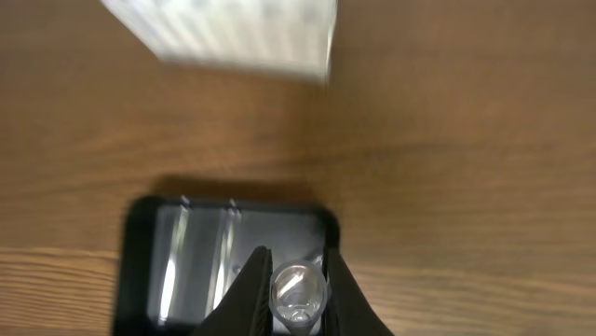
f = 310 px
Estimate, in the real 3D scene, the distance from point (18, 266) to point (532, 139).
A. 20.7 inches
B. 13.9 inches
C. 30.8 inches
D. 45.9 inches

A

Say how far point (413, 251) is from point (440, 63).
A. 11.1 inches
B. 16.2 inches
C. 7.5 inches

C

How long would a straight line from point (562, 37) to point (23, 110) be?
A. 43.8 inches
B. 22.5 inches

B

Point (440, 63) — depth?
A. 12.2 inches
B. 3.9 inches
C. 21.7 inches
D. 6.9 inches

A

Range to point (532, 139)?
A. 25.0 inches
B. 11.6 inches

B

What's the depth of point (413, 251) in this frame?
A. 5.5 inches
B. 2.7 inches
C. 23.0 inches
D. 11.2 inches

D

What depth does the camera see point (467, 143) at?
A. 8.2 inches
B. 16.7 inches
C. 11.7 inches
D. 23.9 inches

C

